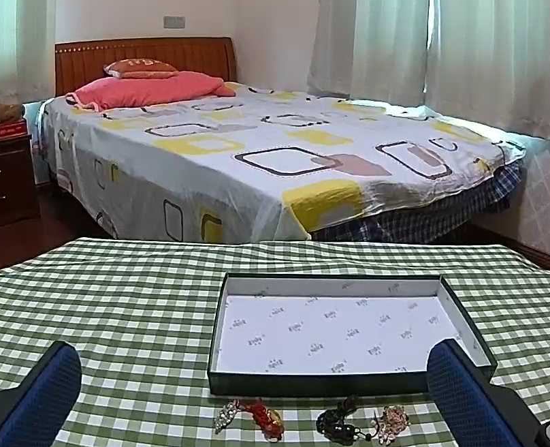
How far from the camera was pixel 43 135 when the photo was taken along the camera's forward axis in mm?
2130

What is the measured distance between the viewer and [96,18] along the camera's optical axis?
7.590ft

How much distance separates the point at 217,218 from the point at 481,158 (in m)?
1.092

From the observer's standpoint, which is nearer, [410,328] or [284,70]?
[410,328]

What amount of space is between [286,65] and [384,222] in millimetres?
2005

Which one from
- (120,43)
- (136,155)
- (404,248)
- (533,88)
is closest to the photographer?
(404,248)

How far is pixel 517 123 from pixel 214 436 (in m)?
1.806

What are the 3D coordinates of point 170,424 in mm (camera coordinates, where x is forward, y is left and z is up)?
(380, 104, -204)

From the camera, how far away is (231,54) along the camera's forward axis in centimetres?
305.4

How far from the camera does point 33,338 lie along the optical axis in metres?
0.479

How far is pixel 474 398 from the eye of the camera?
0.085 metres

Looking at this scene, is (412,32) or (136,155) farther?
(412,32)

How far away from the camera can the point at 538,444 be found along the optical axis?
0.065 meters

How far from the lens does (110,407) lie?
1.286ft

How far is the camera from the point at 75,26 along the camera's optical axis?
223.7cm

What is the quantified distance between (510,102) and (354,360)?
1621 millimetres

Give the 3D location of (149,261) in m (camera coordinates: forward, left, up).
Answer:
(0.685, 0.212, -0.065)

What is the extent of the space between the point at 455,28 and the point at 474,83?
0.283 m

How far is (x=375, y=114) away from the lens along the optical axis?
200.2 cm

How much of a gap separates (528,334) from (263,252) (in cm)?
47.3

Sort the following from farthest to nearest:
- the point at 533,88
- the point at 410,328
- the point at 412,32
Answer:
the point at 412,32
the point at 533,88
the point at 410,328

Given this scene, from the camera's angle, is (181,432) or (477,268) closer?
(181,432)

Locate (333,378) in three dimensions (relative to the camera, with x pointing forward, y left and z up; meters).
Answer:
(0.413, -0.062, -0.161)
